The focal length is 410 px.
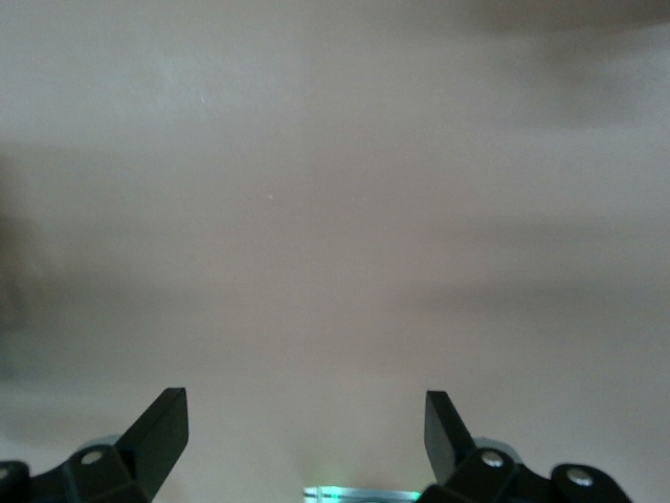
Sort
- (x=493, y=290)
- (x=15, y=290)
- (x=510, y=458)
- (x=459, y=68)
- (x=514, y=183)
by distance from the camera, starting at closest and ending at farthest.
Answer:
(x=510, y=458) < (x=459, y=68) < (x=514, y=183) < (x=493, y=290) < (x=15, y=290)

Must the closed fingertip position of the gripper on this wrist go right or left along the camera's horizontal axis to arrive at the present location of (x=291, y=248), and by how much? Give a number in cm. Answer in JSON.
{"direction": "left", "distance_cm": 5.1}

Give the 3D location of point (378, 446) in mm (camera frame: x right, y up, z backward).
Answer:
(64, -301, -627)

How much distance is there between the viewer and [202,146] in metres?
0.515

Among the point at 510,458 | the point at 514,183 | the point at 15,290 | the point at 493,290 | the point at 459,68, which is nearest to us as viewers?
the point at 510,458

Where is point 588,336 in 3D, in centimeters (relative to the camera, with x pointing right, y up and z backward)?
(34.4, -11.4, -54.9)

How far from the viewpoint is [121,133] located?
0.518 m

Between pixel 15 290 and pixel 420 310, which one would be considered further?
pixel 15 290

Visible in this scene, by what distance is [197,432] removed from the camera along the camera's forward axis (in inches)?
25.40

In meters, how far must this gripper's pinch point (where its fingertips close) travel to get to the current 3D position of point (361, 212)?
0.380

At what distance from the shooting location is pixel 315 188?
0.519m

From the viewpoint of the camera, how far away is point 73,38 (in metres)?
0.490

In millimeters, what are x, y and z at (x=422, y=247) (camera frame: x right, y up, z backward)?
(111, 7, -531)

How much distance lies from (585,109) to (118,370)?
2.416 ft

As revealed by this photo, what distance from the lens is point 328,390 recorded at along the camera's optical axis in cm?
60.4

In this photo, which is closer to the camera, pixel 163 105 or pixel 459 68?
pixel 459 68

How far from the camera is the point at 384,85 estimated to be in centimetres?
47.9

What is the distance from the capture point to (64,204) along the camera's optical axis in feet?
1.810

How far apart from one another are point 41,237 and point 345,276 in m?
0.435

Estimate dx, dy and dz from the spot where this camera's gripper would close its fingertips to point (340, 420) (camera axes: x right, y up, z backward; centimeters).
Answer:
(1.6, -19.7, -45.5)

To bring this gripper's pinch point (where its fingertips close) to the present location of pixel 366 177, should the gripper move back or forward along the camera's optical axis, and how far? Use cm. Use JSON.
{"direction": "forward", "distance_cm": 34.7}

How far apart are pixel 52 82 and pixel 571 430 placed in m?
0.855

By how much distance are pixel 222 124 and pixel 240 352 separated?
0.321m

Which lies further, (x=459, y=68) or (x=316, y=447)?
(x=316, y=447)

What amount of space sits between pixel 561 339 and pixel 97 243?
0.658m

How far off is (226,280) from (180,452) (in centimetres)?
43.2

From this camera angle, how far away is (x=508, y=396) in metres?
0.584
